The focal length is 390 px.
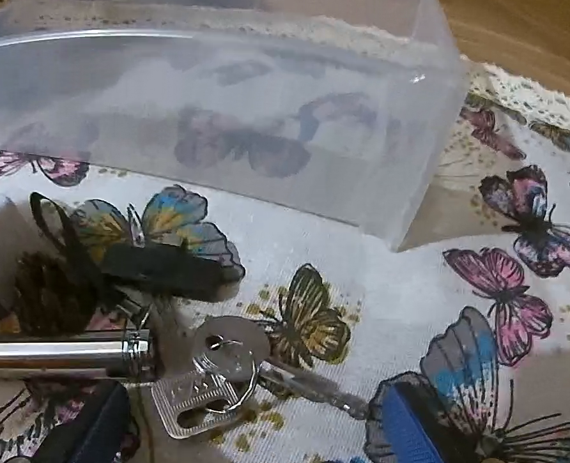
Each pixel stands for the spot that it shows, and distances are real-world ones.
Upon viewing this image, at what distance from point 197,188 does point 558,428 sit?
173 millimetres

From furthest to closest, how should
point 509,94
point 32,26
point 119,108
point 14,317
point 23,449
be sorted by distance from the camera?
point 509,94 > point 32,26 > point 119,108 > point 14,317 > point 23,449

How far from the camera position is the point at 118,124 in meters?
0.150

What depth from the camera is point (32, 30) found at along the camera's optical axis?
0.207 metres

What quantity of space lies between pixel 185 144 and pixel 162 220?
0.032m

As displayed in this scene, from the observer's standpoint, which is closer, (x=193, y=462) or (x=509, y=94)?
(x=193, y=462)

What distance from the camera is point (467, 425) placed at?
4.23 inches

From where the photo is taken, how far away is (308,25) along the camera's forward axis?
27.8 cm

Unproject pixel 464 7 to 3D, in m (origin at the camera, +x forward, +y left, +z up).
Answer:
(0.290, -0.164, 0.208)

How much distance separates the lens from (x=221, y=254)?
0.145 metres

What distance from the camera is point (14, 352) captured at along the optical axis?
10.0 centimetres

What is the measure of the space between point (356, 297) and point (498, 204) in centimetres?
10.1

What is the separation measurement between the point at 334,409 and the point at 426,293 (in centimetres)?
5.8

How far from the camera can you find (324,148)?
13.3 cm

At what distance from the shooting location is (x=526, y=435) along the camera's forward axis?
0.336 ft

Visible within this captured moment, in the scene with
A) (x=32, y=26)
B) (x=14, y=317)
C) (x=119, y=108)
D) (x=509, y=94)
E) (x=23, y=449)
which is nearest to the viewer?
(x=23, y=449)

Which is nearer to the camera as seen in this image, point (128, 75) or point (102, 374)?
point (102, 374)

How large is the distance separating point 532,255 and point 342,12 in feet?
0.680

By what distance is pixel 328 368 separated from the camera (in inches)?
4.70

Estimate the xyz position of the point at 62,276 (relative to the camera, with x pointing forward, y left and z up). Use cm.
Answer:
(13.1, 8.3, -1.5)

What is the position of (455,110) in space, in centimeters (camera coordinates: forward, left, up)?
(10.6, -5.0, 3.7)

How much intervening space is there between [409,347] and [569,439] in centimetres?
7.2

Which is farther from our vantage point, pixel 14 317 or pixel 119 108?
pixel 119 108
